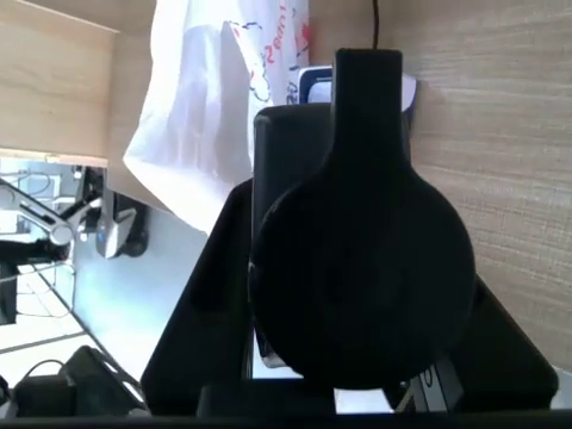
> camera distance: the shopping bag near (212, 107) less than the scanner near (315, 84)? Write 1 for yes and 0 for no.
0
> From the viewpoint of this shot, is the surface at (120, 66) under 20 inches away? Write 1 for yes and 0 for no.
0
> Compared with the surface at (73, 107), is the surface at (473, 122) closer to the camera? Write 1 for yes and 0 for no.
1
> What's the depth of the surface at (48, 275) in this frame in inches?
Approximately 134.9 inches.
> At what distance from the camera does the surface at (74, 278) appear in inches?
Around 128.4 inches.
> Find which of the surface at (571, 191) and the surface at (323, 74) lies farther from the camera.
It's the surface at (323, 74).
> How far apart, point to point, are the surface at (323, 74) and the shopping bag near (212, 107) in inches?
Around 9.1 inches.
